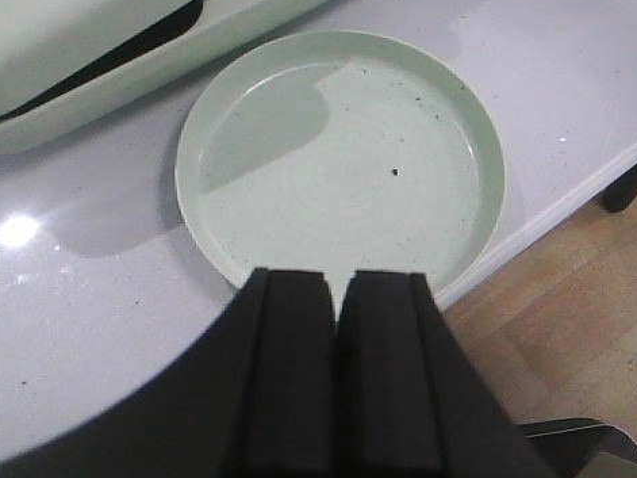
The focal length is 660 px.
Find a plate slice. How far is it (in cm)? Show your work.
Pixel: (337, 153)
Edge pixels: (182, 133), (502, 202)
Size in pixels = sqrt((502 - 182)^2 + (202 - 133)^2) = 327 px
Actual size: about 18.4 cm
Distance from the camera = focal length * actual size / size in pixels = 660 * 18.4 / 327 = 37.1 cm
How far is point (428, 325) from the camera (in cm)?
9.8
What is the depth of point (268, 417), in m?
0.077
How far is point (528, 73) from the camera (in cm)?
43.2
